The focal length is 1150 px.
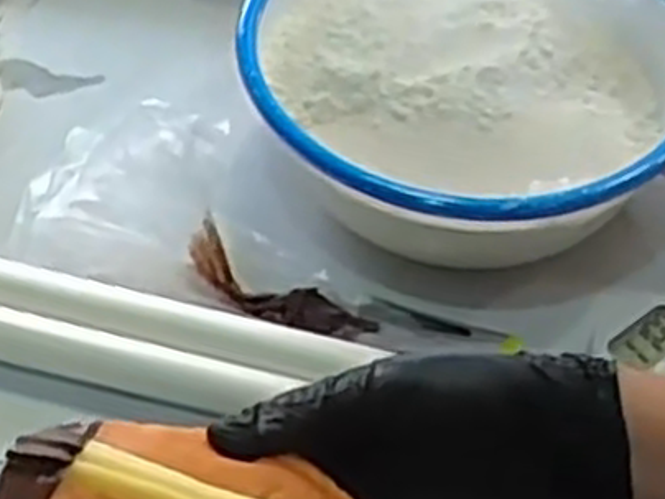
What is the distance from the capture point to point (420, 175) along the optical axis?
0.606m

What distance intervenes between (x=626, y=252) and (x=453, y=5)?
17.5 cm

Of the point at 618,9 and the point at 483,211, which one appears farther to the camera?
the point at 618,9

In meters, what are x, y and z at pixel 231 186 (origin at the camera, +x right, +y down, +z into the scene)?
(-0.058, -0.036, 0.668)

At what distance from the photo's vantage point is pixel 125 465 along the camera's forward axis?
0.335 meters

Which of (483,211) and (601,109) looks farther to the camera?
(601,109)

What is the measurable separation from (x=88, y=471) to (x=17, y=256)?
309 mm

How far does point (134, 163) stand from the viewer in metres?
0.648

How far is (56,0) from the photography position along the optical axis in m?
0.801

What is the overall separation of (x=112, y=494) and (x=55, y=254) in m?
0.313

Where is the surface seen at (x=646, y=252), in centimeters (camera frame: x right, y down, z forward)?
(17.9, 0.2, 65.1)

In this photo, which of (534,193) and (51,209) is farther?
(51,209)

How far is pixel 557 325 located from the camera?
0.620 m

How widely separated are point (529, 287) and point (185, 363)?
0.193 meters

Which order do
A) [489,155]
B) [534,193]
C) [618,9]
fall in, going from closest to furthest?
[534,193] → [489,155] → [618,9]

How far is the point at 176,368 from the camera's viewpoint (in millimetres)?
583

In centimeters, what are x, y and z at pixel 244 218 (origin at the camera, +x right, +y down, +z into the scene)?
(-4.9, -1.8, 65.0)

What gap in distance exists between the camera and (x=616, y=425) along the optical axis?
39.5 centimetres

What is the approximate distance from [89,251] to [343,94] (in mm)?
161

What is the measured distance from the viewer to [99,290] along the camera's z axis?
605mm

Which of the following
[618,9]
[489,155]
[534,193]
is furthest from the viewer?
[618,9]

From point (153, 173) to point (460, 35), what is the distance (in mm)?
189

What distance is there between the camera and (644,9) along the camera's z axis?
2.326 ft
